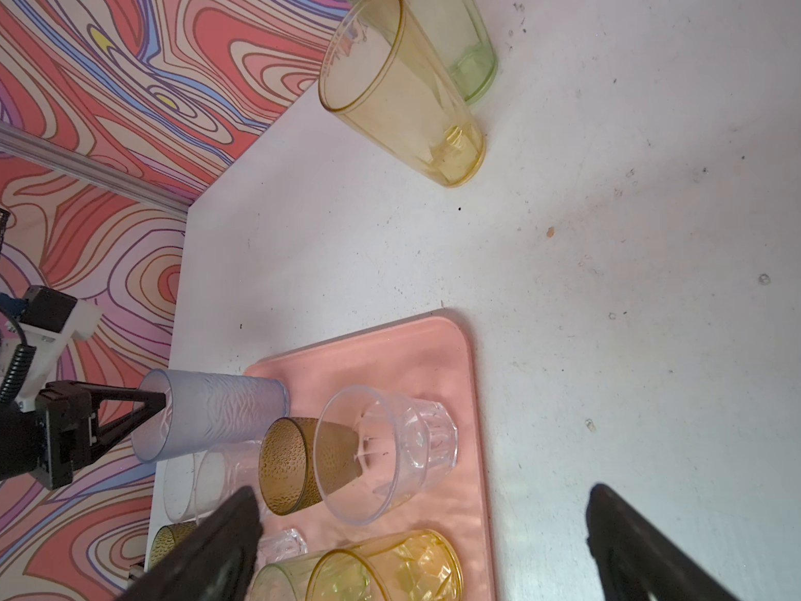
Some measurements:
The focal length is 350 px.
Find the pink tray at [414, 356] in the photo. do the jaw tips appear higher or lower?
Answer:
lower
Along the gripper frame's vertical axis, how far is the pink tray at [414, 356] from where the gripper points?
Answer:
down 100 millimetres
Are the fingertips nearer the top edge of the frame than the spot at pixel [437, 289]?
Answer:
no
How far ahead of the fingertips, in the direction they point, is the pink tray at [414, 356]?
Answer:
213 millimetres
